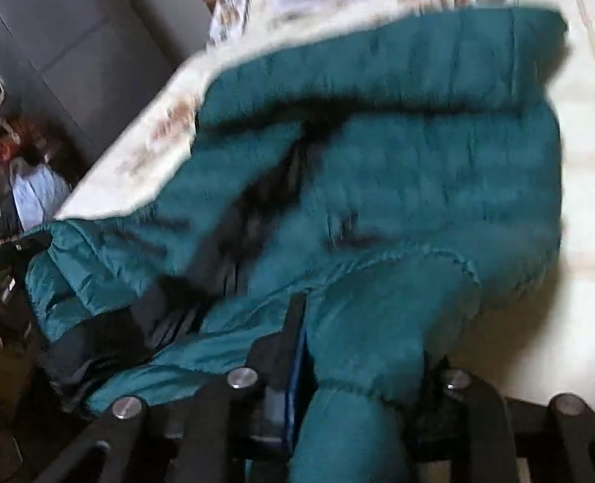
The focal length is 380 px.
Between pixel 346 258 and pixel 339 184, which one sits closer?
pixel 346 258

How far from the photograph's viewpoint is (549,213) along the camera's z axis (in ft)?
0.61

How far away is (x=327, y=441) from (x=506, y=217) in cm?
18.4

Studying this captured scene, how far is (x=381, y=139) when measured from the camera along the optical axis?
1.024 ft

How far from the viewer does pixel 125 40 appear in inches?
53.75

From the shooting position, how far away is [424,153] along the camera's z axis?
0.900 feet

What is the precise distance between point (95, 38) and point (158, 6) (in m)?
0.55

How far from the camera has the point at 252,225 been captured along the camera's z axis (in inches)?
12.28

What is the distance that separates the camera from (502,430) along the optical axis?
60mm

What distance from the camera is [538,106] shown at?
9.37 inches

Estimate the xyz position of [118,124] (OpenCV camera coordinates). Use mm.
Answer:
(-773, -474, 1432)

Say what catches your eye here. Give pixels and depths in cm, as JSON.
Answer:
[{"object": "grey cabinet", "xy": [49, 31], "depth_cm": 107.5}, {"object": "jacket", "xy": [409, 155], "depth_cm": 28.0}]

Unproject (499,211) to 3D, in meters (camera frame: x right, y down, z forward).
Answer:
(0.121, -0.017, 0.205)

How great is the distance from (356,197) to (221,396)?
21.7 cm

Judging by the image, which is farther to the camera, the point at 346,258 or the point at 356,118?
the point at 356,118

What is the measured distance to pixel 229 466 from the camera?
5.9 centimetres

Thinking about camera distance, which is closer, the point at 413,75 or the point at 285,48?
the point at 413,75

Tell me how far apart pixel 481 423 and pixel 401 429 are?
1.6cm
